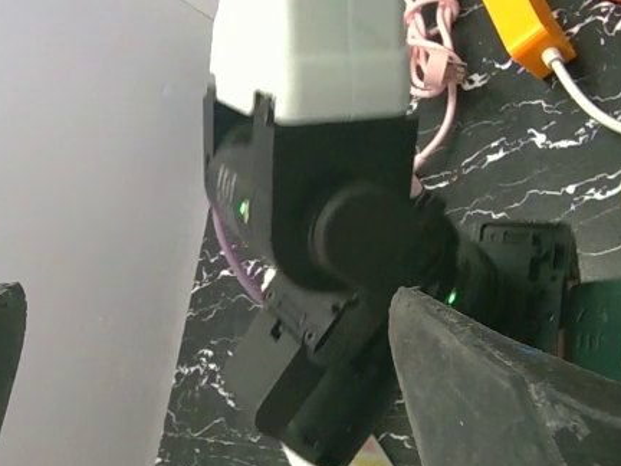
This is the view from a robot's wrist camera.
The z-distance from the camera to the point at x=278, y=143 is 0.200 m.
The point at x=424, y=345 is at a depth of 0.130 m.
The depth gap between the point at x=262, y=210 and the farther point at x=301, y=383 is 0.050 m.
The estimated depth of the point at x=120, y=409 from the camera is 0.761 m.
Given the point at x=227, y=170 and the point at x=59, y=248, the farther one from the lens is the point at x=59, y=248.
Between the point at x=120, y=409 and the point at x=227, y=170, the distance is 0.615 m.
